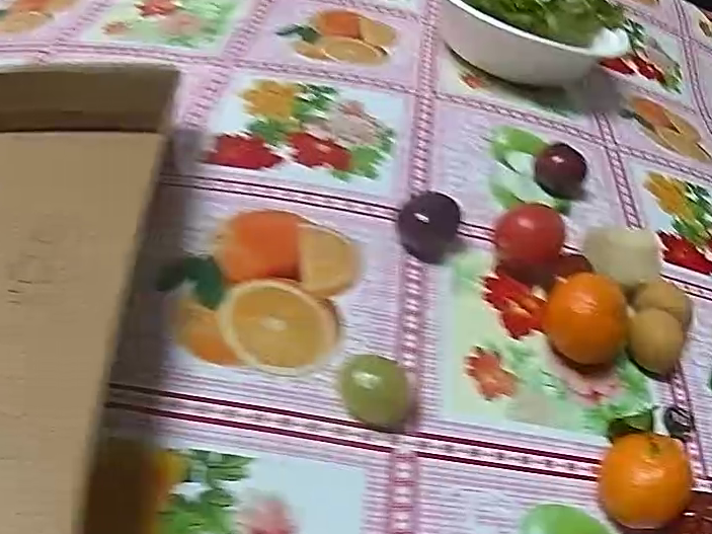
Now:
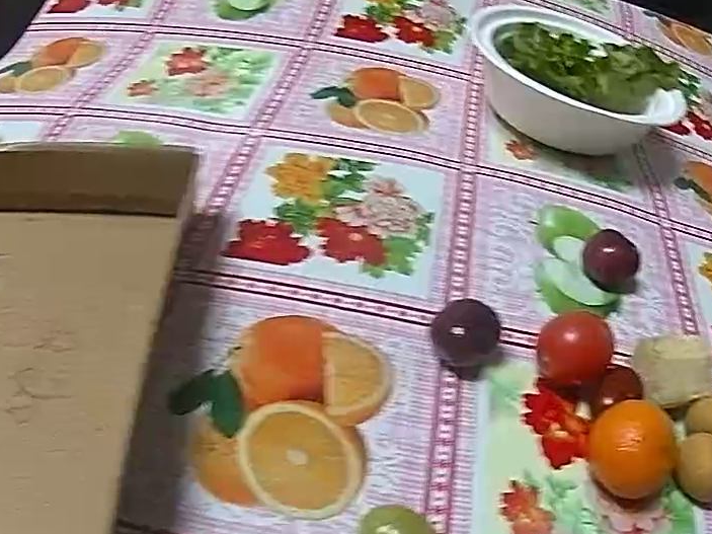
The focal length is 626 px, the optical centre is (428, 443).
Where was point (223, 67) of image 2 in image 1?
[193, 10]
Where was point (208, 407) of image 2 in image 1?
[191, 285]
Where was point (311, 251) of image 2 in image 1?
[282, 159]
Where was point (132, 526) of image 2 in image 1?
[121, 386]
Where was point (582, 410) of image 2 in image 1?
[538, 292]
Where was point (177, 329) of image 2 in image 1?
[161, 222]
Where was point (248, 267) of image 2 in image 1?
[225, 171]
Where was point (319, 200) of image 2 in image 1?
[289, 117]
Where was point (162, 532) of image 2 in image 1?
[150, 390]
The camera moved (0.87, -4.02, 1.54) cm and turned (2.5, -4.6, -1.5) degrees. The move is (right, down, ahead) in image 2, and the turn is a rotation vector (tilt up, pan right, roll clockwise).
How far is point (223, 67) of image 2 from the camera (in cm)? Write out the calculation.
Same point in image 1: (193, 10)
Lens distortion: too large to triangulate
Depth ~ 34.7 cm
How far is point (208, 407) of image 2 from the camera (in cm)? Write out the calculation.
Same point in image 1: (191, 285)
Lens distortion: too large to triangulate
Depth ~ 21.8 cm
